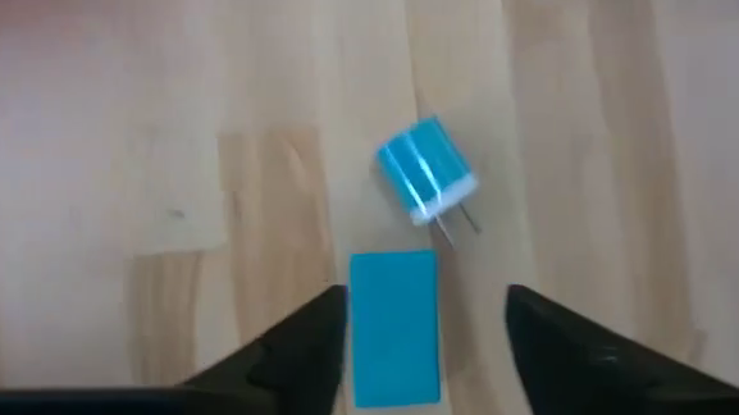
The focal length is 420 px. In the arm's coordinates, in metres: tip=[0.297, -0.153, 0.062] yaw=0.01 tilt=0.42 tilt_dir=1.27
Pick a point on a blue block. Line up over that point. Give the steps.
Blue block: at (393, 278)
Where the gripper would land: (401, 284)
Offset right in the image ≈ -0.003 m
Offset up in the image ≈ 0.002 m
Image right, in the arm's axes = (cos(yaw), sin(yaw)) = (cos(0.01), sin(0.01)) = (1.000, 0.010)
Image up, in the arm's axes = (-sin(yaw), cos(yaw)) = (-0.010, 1.000)
Move = offset right × image right + offset up × image up = -0.003 × (1.000, 0.010) + 0.002 × (-0.010, 1.000) = (-0.003, 0.002) m
Goal = tip + move = (0.297, -0.153) + (-0.003, 0.002) = (0.294, -0.151) m
Distance to move = √((-0.003)² + 0.002²) = 0.004 m
Lined up already (within 0.02 m)? 0.004 < 0.02, so yes
